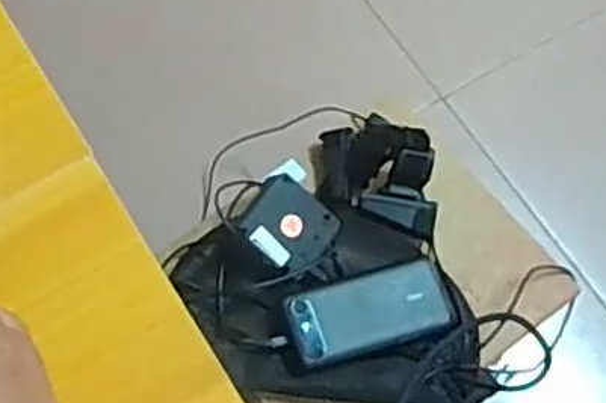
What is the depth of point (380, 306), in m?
0.787
